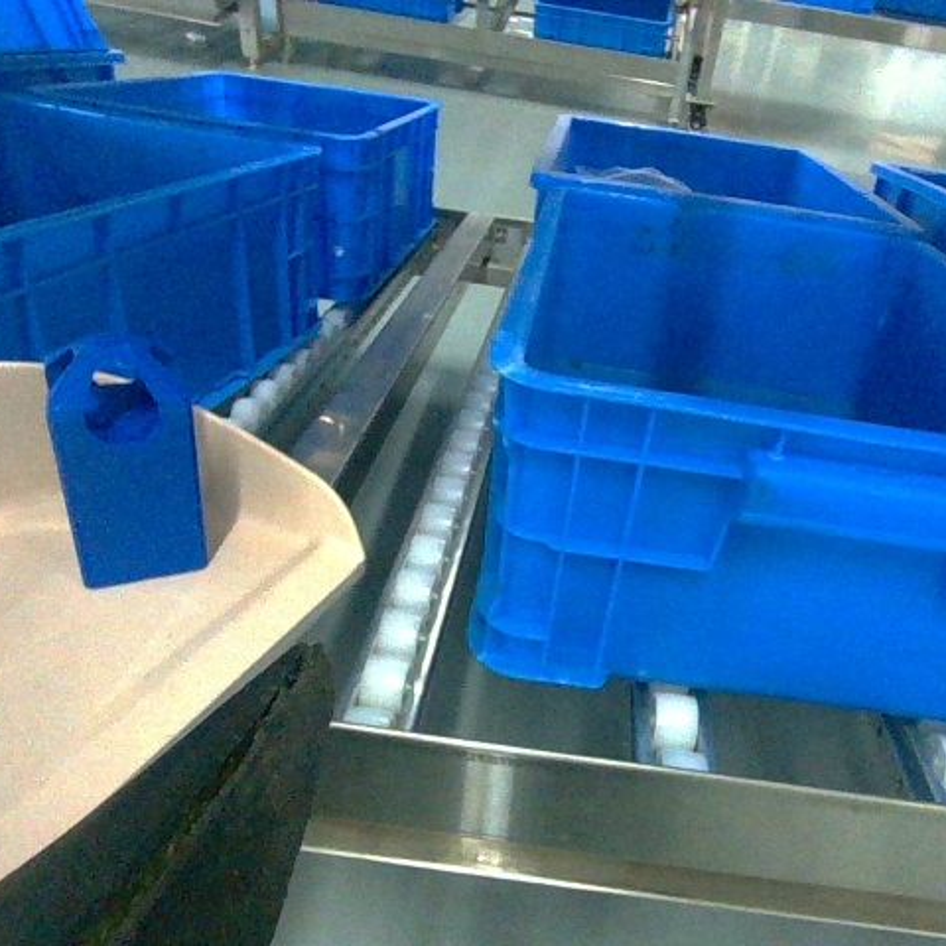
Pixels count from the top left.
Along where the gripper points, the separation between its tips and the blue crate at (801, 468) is 20.0 centimeters.
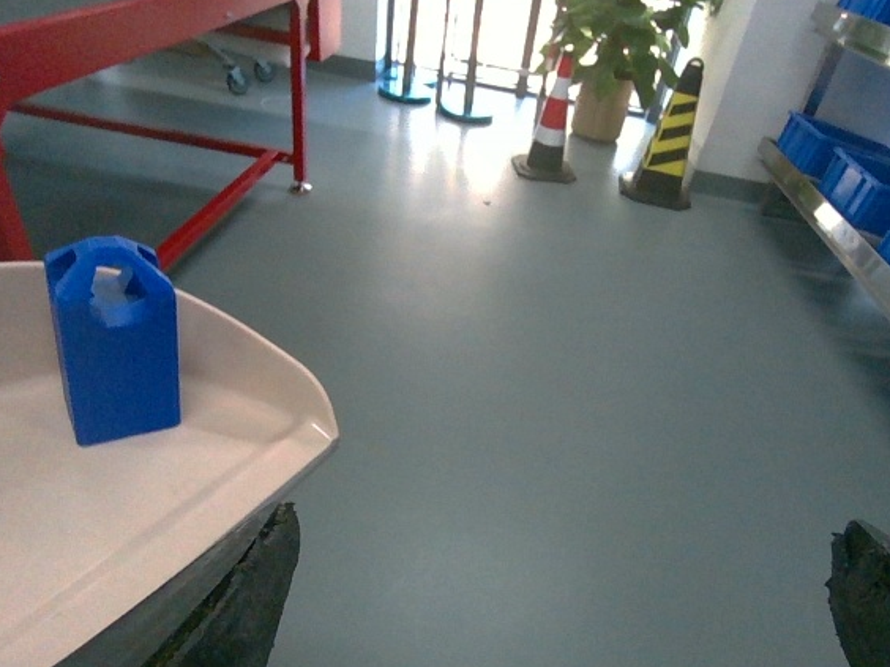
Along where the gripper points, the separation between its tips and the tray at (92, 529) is 10.2 centimeters.
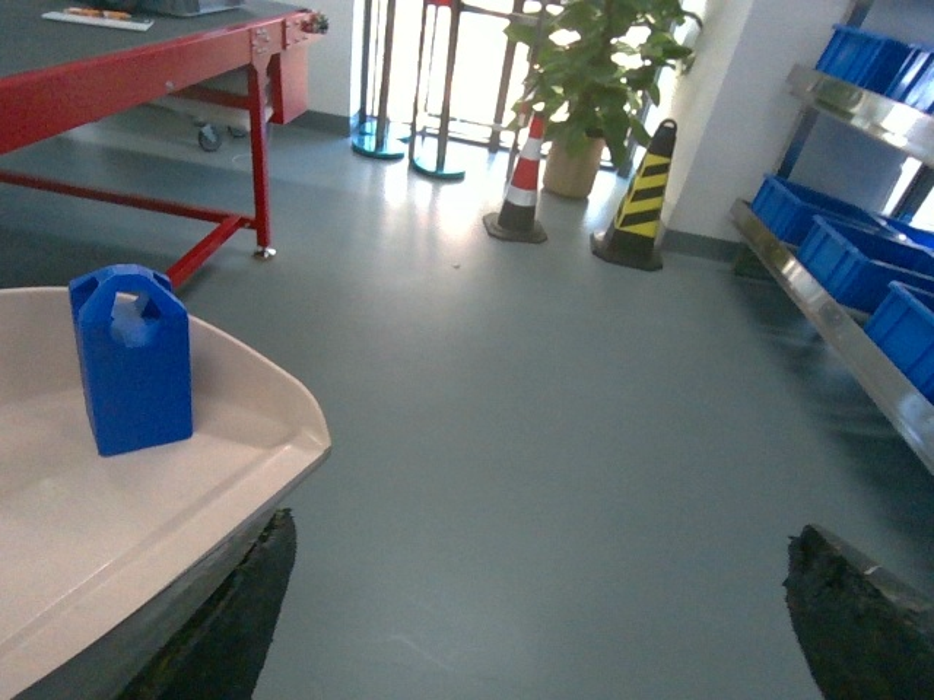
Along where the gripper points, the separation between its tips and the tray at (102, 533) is 11.0 centimeters.
